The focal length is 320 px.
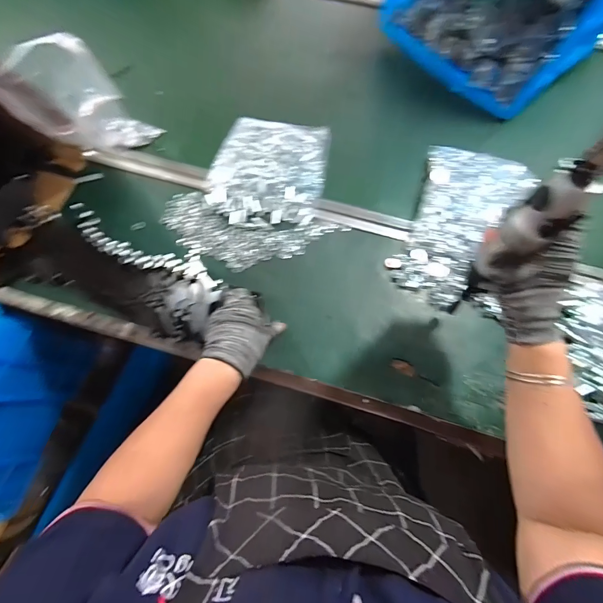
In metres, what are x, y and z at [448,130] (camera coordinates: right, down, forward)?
(0.311, -0.366, 0.659)

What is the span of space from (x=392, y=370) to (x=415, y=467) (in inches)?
8.04

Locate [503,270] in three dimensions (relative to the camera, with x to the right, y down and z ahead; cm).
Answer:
(20.7, -3.3, 32.8)

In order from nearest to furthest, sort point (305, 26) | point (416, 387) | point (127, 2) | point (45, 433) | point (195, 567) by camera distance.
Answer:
point (195, 567) → point (416, 387) → point (45, 433) → point (305, 26) → point (127, 2)

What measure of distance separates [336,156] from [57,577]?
79.8cm

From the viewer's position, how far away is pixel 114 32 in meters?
1.034

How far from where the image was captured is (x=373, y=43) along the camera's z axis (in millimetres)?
732

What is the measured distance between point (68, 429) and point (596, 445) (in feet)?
3.338

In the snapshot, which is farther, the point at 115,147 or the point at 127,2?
the point at 127,2

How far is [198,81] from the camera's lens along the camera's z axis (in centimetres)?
120.2

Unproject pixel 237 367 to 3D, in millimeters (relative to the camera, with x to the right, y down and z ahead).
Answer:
(-76, 77, 383)

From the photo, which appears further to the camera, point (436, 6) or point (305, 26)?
point (305, 26)

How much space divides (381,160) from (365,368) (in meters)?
0.486

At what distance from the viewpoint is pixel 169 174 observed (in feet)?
1.914

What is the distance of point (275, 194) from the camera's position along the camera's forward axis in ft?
1.803

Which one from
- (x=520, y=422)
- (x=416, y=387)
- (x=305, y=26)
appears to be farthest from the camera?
(x=305, y=26)

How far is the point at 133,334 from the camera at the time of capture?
49.4cm

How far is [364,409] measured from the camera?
473mm

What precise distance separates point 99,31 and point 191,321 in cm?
121.5

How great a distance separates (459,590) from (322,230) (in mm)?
458

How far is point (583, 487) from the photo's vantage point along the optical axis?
0.975 feet

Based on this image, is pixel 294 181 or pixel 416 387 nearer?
pixel 416 387

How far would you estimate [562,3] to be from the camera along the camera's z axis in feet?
1.797
